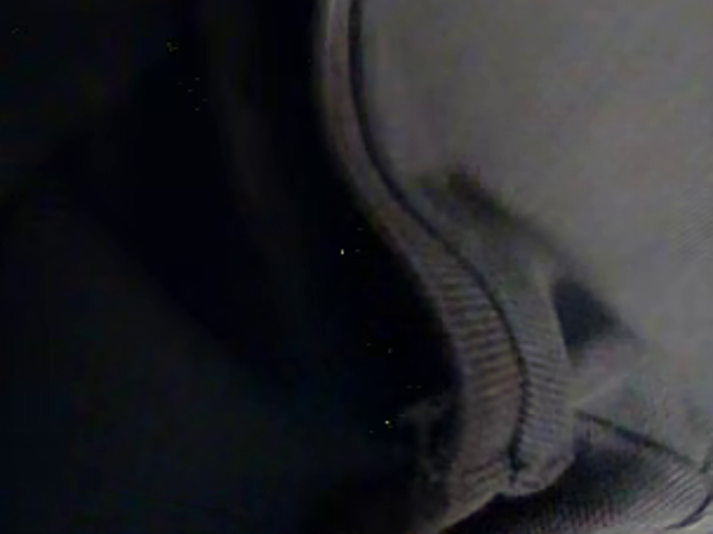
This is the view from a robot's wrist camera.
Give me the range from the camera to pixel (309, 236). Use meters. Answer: ~0.11 meters
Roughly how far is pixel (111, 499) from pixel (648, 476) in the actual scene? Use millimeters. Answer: ~85 millimeters
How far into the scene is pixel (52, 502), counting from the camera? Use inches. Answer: ~4 inches
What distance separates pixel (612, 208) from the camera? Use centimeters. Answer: ~12 centimeters
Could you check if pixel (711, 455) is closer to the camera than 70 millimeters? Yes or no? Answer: no
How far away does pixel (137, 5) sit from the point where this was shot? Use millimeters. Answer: ~102 millimeters
